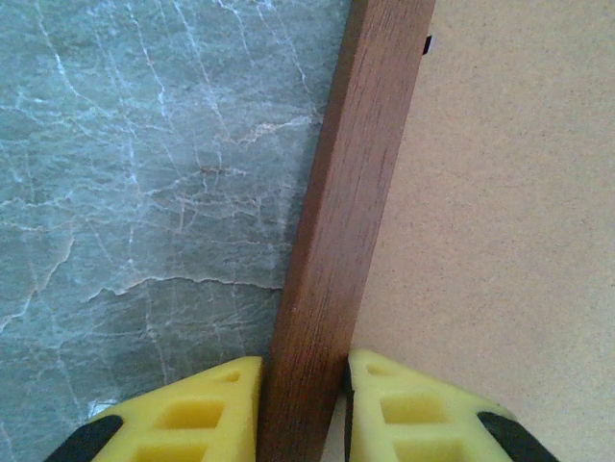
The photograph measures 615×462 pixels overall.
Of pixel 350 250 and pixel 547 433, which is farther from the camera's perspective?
pixel 547 433

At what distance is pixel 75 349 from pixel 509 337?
0.115 meters

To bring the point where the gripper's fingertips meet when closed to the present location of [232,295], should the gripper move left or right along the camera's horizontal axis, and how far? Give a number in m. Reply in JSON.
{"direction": "left", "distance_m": 0.019}

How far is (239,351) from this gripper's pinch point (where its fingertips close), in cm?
1.8

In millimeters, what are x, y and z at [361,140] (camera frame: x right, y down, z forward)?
(13, -20, 82)

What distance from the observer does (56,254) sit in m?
0.084

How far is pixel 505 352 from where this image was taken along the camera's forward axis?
0.109m

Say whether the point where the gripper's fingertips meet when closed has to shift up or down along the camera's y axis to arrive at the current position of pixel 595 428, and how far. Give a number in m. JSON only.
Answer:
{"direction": "down", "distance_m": 0.027}

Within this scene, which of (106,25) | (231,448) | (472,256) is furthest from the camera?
(472,256)

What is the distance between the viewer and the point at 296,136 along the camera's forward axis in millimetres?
93

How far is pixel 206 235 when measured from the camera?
91 mm

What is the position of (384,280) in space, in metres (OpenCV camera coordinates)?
(0.022, 0.013, 0.100)

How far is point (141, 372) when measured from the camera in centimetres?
9.1

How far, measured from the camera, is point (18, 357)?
8.5 centimetres

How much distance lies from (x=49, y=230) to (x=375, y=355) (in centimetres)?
7.9

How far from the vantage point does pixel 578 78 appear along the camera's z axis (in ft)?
0.346

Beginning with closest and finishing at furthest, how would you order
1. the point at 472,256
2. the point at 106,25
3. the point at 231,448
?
the point at 231,448 < the point at 106,25 < the point at 472,256

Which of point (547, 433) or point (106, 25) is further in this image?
point (547, 433)

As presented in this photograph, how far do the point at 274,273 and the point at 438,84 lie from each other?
0.065m

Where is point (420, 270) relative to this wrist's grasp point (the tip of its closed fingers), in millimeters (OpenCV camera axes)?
(30, -24, 8)

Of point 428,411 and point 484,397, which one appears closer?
point 428,411

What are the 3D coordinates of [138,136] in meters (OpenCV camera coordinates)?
(-0.037, -0.022, 0.086)

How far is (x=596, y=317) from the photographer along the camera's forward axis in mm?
114

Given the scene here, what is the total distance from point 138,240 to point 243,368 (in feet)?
0.124

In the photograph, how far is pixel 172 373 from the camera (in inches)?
3.64

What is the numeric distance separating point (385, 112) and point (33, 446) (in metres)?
0.111

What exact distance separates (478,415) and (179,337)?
0.218 ft
